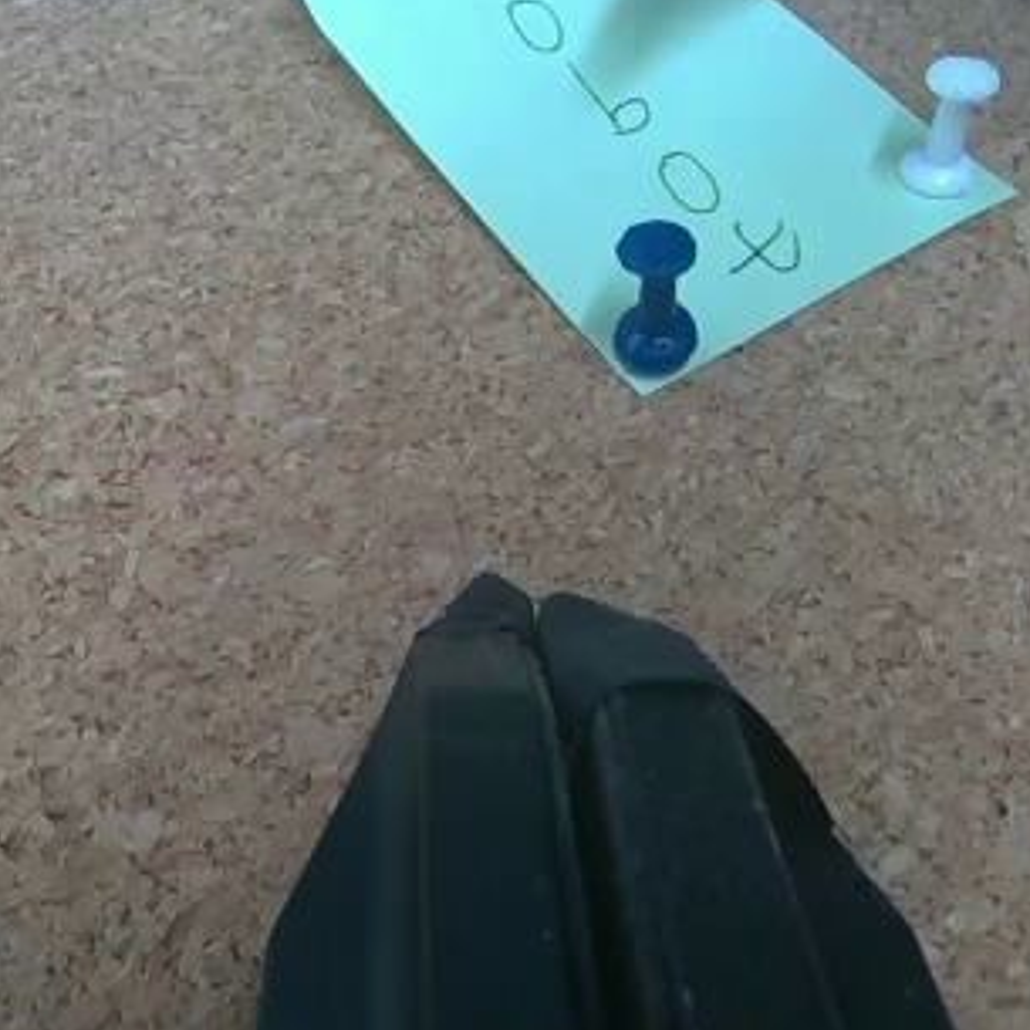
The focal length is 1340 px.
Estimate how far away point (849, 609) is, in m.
0.111
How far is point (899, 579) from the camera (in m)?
0.113
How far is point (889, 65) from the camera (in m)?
0.151
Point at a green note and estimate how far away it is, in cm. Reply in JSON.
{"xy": [606, 89], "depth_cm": 14.8}
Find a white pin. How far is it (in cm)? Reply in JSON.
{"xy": [957, 116], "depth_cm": 13.4}
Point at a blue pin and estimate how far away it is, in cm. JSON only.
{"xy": [653, 288], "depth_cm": 12.1}
